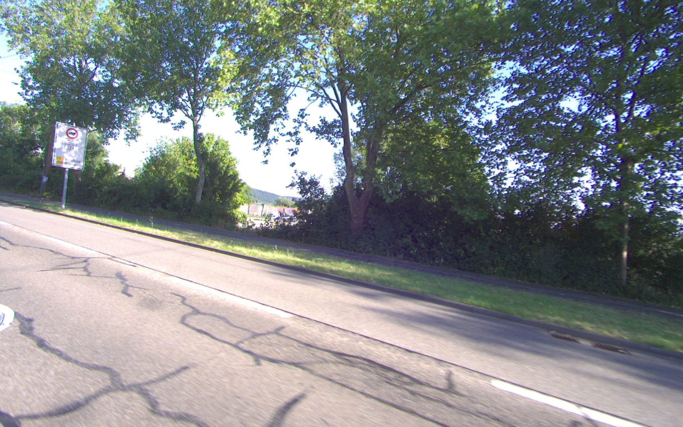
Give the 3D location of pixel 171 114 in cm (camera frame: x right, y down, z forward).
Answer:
(-1160, -706, 2377)

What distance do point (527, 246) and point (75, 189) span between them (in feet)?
106

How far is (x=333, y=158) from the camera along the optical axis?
172 feet

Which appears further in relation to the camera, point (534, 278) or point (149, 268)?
point (534, 278)

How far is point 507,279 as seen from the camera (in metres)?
14.8

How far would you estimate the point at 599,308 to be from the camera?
10.1 m

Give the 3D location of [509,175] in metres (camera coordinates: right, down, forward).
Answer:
(6.52, -1.77, 13.71)

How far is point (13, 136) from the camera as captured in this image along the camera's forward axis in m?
39.5

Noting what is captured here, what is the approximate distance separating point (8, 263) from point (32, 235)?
4.77 m

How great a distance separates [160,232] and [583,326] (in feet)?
47.5

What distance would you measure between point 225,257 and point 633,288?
15177 millimetres

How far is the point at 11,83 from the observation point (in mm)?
26758

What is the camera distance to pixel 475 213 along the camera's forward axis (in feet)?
46.3

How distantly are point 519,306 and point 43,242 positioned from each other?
12233 mm

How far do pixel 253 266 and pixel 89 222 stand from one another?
11.3 meters

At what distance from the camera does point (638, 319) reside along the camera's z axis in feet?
30.0

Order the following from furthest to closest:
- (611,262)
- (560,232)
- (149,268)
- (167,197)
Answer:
(167,197)
(560,232)
(611,262)
(149,268)

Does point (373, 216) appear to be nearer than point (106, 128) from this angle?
Yes

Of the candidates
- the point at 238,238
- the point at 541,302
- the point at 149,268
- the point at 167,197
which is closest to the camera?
the point at 149,268

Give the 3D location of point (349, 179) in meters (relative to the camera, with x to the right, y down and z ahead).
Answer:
(0.33, -2.17, 18.21)

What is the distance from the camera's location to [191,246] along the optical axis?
1237 cm

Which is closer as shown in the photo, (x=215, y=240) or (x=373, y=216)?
(x=215, y=240)

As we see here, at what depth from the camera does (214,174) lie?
25.8m
